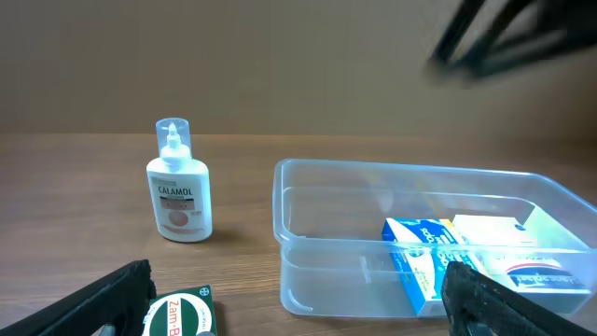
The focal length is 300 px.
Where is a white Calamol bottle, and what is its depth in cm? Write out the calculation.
Location: (177, 173)
Endpoints: (150, 185), (208, 175)
Size in the image = √((208 - 150)² + (185 - 175)²) = 59 px
Actual size ≈ 5.9 cm
Distance from the camera = focal length × actual size / size in the image = 300 × 5.9 / 59 = 30.0 cm
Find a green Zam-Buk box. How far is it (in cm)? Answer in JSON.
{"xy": [181, 314], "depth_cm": 23.7}
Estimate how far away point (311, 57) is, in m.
0.569
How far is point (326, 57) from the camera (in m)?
0.573
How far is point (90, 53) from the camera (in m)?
0.505
